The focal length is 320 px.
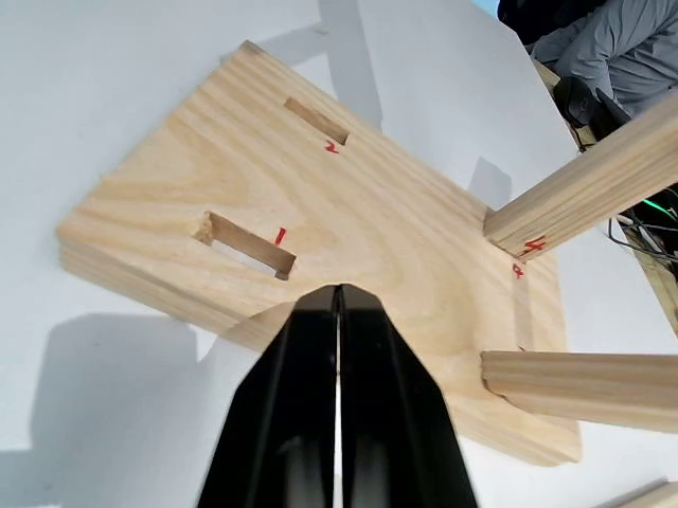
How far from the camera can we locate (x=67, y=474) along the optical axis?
0.091 m

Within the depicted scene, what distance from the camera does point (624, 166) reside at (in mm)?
148

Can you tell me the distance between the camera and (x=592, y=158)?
157mm

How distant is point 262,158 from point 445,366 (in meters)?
0.123

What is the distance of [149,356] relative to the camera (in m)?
0.112

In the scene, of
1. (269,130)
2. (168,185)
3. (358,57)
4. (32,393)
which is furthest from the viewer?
(358,57)

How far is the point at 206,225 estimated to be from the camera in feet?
0.402

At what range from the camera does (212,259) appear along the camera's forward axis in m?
0.114

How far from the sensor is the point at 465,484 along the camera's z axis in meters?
0.051

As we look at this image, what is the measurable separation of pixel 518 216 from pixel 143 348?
19.4 cm

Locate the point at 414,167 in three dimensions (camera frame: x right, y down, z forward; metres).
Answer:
(0.046, -0.063, 0.195)

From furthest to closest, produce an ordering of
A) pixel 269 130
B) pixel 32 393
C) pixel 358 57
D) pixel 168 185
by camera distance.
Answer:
pixel 358 57 > pixel 269 130 > pixel 168 185 > pixel 32 393

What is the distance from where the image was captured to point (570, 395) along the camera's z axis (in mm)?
121

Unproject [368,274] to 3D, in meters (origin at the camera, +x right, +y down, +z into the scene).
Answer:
(0.013, 0.001, 0.142)

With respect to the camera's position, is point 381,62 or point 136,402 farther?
point 381,62

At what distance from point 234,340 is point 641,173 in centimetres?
19.6

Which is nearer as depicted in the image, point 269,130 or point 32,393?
point 32,393

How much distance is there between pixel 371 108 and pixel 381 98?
2.1 cm

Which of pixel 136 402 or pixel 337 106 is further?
pixel 337 106

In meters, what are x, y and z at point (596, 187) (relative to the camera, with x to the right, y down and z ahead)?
(0.128, -0.042, 0.159)

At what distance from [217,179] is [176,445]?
9.7 cm

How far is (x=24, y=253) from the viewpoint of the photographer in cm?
10.7
